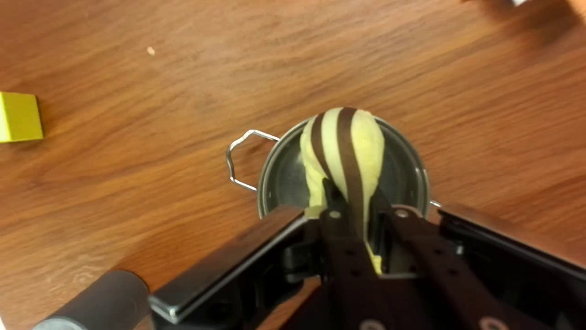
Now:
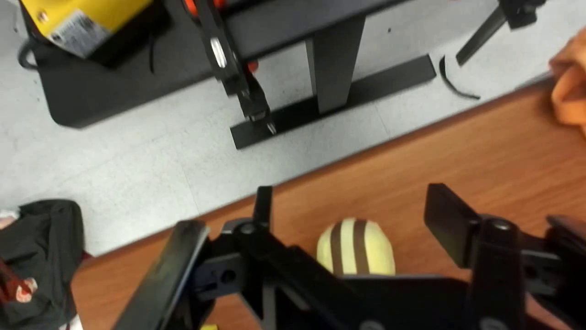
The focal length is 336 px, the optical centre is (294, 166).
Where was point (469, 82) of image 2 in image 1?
out of view
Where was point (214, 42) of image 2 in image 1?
out of view
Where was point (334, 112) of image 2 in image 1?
out of view
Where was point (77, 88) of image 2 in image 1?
out of view
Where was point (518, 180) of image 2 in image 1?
out of view
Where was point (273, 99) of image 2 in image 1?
out of view
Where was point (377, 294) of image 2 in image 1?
on the gripper
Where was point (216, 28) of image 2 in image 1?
out of view
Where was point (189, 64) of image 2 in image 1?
out of view
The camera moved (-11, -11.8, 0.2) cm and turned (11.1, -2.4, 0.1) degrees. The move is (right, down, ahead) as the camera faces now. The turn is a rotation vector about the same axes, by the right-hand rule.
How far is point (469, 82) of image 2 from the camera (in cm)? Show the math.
Same point in image 1: out of view, so can't triangulate
Depth by eye ~ 97.4 cm
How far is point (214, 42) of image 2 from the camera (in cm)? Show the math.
Same point in image 1: out of view, so can't triangulate
Depth by eye ~ 25.1 cm
